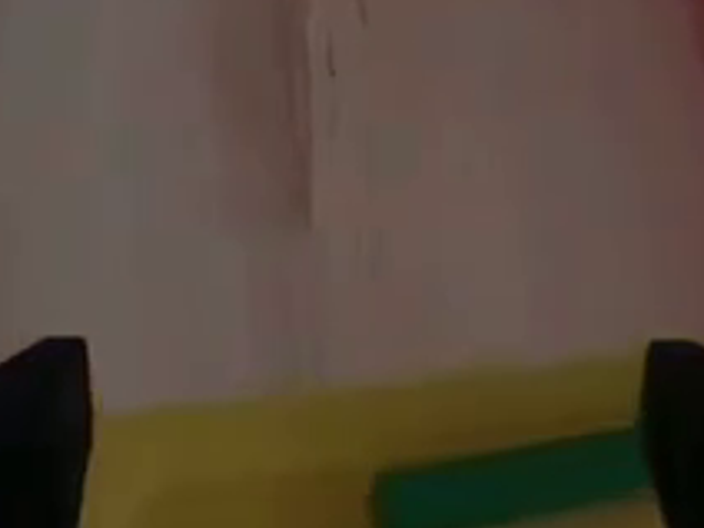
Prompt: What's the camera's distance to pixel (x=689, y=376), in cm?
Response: Estimated at 10.0 cm.

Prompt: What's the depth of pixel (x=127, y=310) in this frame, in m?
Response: Looks like 0.265 m.

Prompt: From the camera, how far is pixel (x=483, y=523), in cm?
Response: 23.9 cm from the camera.

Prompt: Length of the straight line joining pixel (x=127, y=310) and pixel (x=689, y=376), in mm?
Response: Just about 186 mm.

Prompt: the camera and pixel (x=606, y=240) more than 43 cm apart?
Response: no

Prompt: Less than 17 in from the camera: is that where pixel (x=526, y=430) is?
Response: yes

